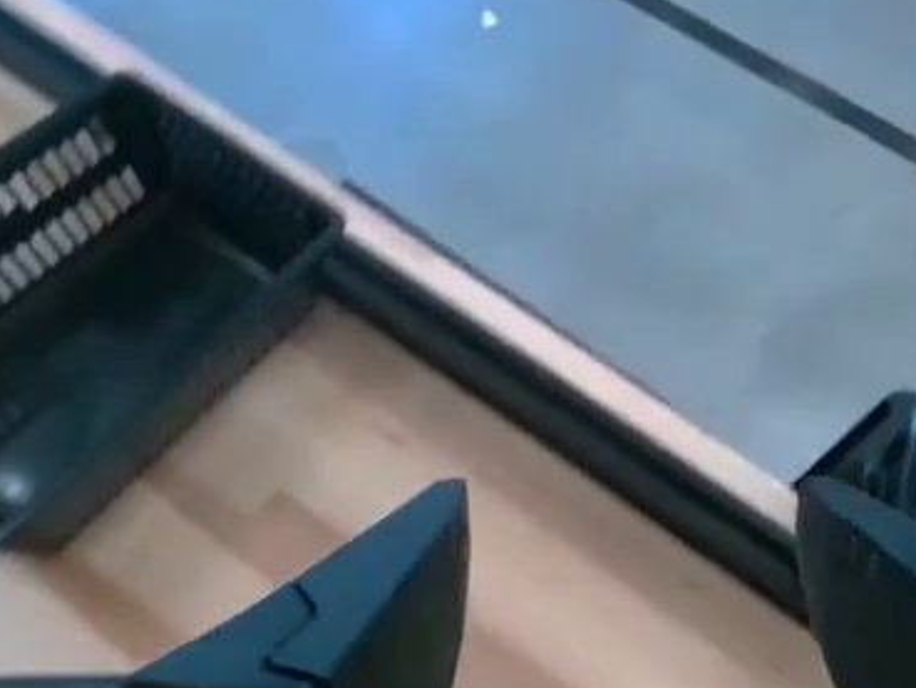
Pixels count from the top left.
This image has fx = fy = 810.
Along the approach axis only, how far from the fingertips to the black slotted plastic bin at 1,348?
In the pointing direction, the distance still to close between the jaws and the black slotted plastic bin at 1,348 is 187 millimetres.
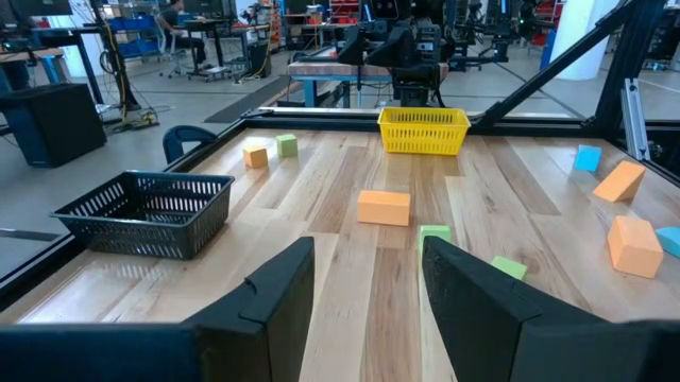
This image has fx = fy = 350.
Along the approach axis only, how far from the fingertips to the orange block at 635,250?
In the pointing direction, the distance still to close between the jaws and the orange block at 635,250 is 185 millimetres.
